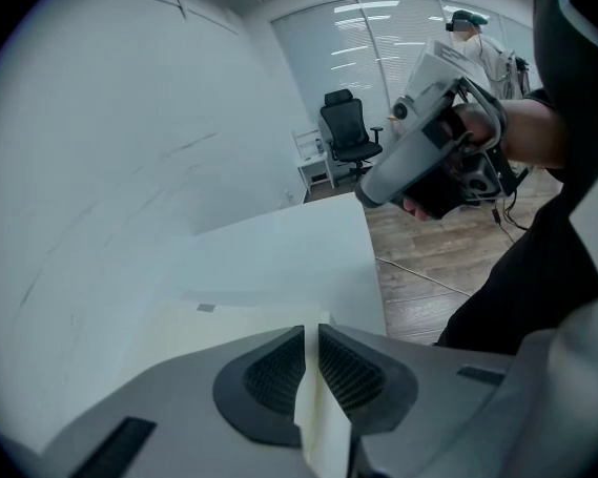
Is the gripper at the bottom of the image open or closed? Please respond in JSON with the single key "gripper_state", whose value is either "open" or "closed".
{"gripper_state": "closed"}
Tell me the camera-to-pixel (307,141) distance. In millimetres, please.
2090 millimeters
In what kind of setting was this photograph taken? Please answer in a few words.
An indoor office-like room
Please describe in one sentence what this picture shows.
A wrist-mounted or hand-held gripper camera looks over a white surface beside a white wall, while a person on the right holds another handheld device and a black office chair stands in the background.
